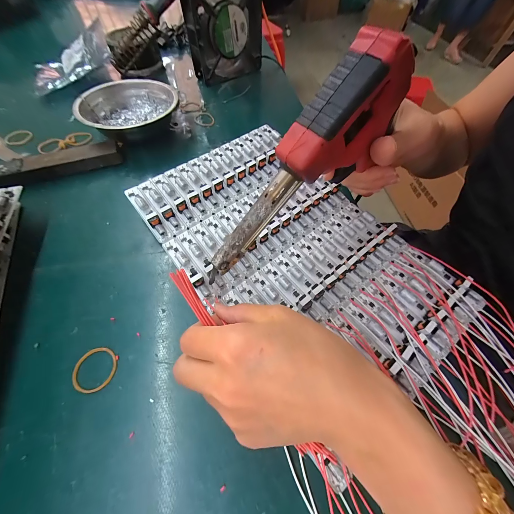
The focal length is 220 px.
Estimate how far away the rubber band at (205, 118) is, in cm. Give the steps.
Opposite edges: (194, 119), (214, 119)
Physical span ~ 3.1 cm
Span in the image = 214 - 194 = 20 px
Distance from the camera = focal length * physical span / span in the image = 220 * 3.1 / 20 = 34.1 cm
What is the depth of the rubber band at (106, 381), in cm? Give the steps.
Opposite edges: (94, 348), (94, 393)
Physical span ~ 3.4 cm
Span in the image = 393 - 348 = 45 px
Distance from the camera = focal length * physical span / span in the image = 220 * 3.4 / 45 = 16.6 cm
